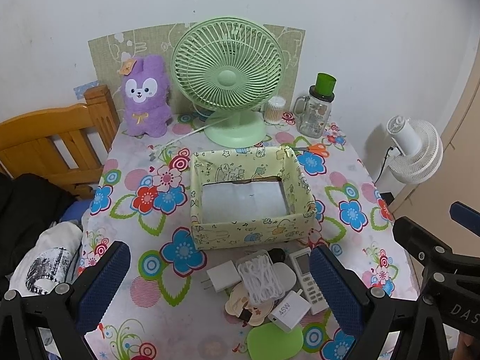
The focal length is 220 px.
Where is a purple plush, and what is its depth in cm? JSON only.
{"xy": [145, 87], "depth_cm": 49.0}
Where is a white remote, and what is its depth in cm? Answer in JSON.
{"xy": [300, 258], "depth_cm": 34.6}
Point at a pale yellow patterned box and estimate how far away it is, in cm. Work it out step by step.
Pixel: (250, 163)
Edge pixels: (247, 148), (256, 243)
Apparent size = sqrt((256 - 247)^2 + (243 - 148)^2) = 95 px
Physical size: about 17.5 cm
Distance from the camera = focal length * physical size / apparent size = 220 * 17.5 / 95 = 40.5 cm
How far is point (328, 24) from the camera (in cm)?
43.3
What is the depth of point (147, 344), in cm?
26.4
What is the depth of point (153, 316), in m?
0.298
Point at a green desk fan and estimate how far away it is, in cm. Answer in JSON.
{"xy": [226, 64], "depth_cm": 33.6}
